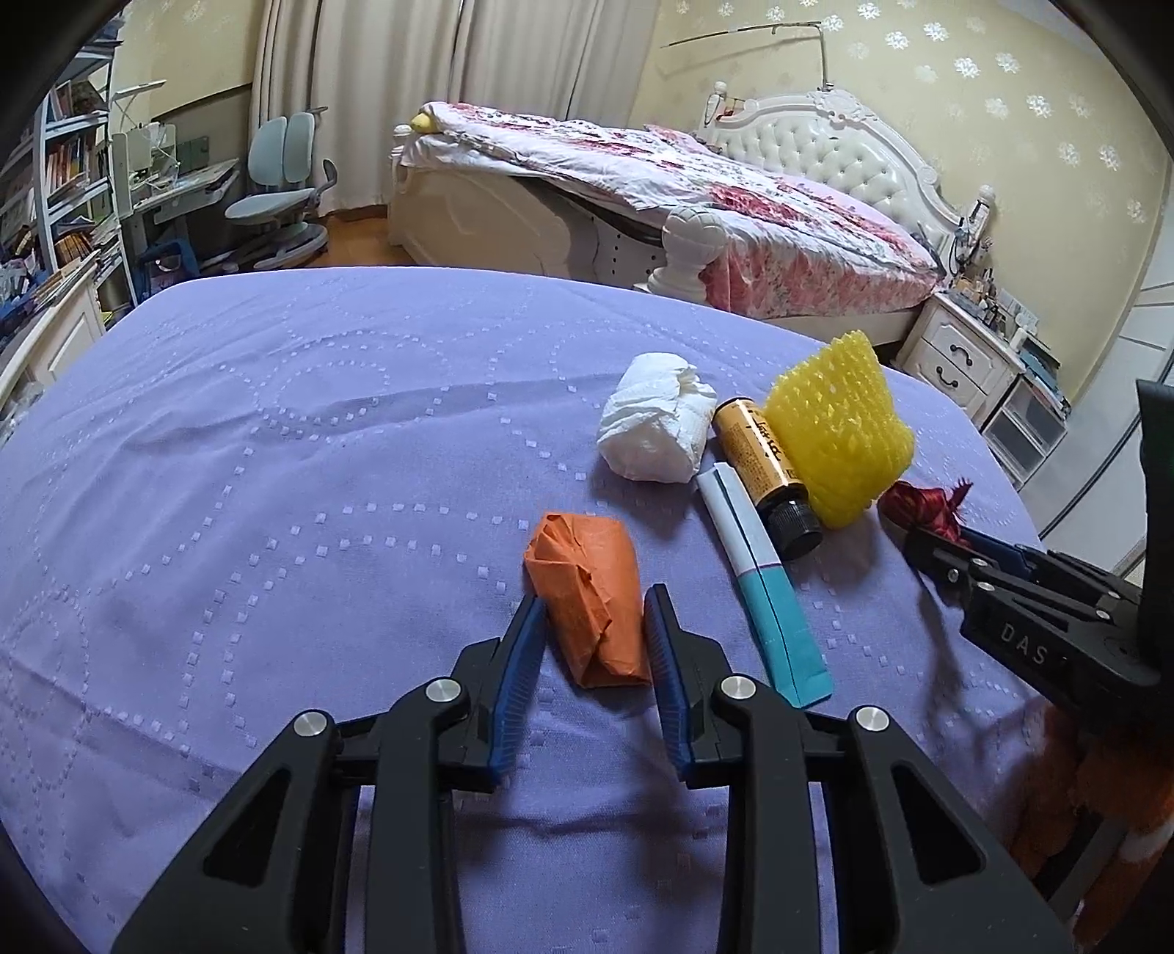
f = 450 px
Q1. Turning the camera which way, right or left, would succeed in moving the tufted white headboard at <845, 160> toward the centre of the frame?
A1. right

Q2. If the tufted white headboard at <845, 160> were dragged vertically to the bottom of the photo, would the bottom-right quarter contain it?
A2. yes

